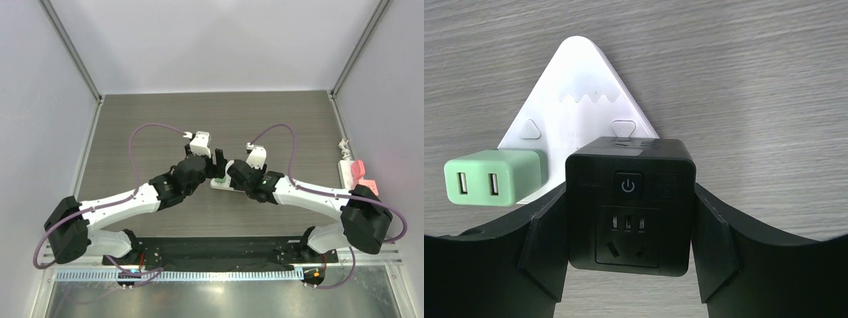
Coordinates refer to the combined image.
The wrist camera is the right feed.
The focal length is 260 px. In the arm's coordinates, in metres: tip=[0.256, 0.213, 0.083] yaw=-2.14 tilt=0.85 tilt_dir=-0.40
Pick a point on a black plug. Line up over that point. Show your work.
Black plug: at (631, 202)
Spot straight below the gripper: (631, 189)
Error right in the picture ≈ 0.006 m
Error up in the picture ≈ 0.000 m
Picture right, in the arm's axes = (cos(yaw), sin(yaw)) = (cos(-2.14), sin(-2.14)) = (-0.539, -0.842)
Picture up, in the arm's axes = (-sin(yaw), cos(yaw)) = (0.842, -0.539)
Move = error right · picture right + error up · picture up = 0.006 · (-0.539, -0.842) + 0.000 · (0.842, -0.539) = (-0.003, -0.005) m
New position = tip + move = (0.256, 0.213) + (-0.003, -0.005) = (0.253, 0.208) m
Length of the move = √((-0.003)² + (-0.005)²) = 0.006 m
Lined up already (within 0.02 m)? 0.006 < 0.02, so yes
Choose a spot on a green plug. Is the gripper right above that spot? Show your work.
Green plug: at (493, 178)
Spot straight below the gripper: (631, 189)
Error right in the picture ≈ -0.081 m
Error up in the picture ≈ 0.005 m
Picture right, in the arm's axes = (cos(yaw), sin(yaw)) = (cos(-2.14), sin(-2.14)) = (-0.539, -0.842)
Picture up, in the arm's axes = (-sin(yaw), cos(yaw)) = (0.842, -0.539)
Move = error right · picture right + error up · picture up = -0.081 · (-0.539, -0.842) + 0.005 · (0.842, -0.539) = (0.048, 0.066) m
New position = tip + move = (0.256, 0.213) + (0.048, 0.066) = (0.304, 0.279) m
Length of the move = √(0.048² + 0.066²) = 0.082 m
Lined up (within 0.02 m)? 0.082 ≥ 0.02, so no
